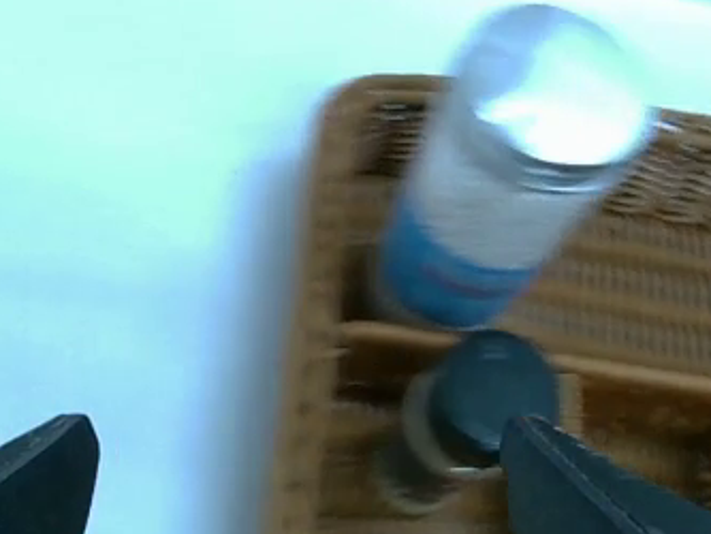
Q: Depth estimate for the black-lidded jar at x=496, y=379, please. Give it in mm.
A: approx. 247mm
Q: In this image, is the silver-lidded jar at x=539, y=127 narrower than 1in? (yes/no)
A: no
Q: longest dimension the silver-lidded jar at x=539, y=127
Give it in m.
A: approx. 0.120m
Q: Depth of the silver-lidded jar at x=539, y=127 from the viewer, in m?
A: approx. 0.231m
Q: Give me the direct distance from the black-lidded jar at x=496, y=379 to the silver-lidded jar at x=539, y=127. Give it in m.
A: approx. 0.073m
